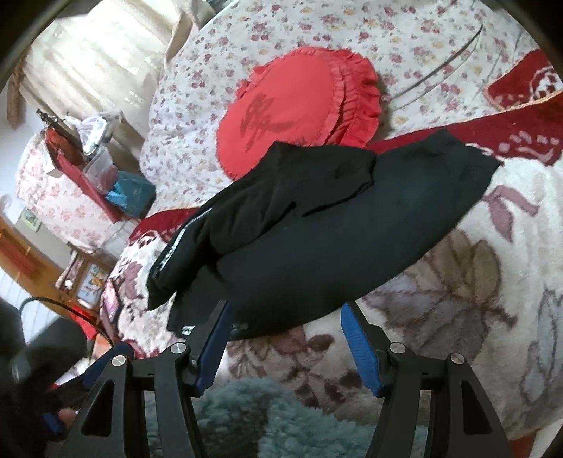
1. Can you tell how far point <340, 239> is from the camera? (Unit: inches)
Maybe 8.8 inches.
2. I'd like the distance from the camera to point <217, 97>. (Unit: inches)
It's roughly 20.5 inches from the lens.
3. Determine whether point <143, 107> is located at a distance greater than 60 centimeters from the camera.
yep
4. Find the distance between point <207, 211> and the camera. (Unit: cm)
The camera is 34.0 centimeters from point <207, 211>.
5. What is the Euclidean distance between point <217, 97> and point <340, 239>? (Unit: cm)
About 59.8 centimeters.
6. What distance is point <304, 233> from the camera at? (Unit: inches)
It's roughly 10.3 inches from the lens.
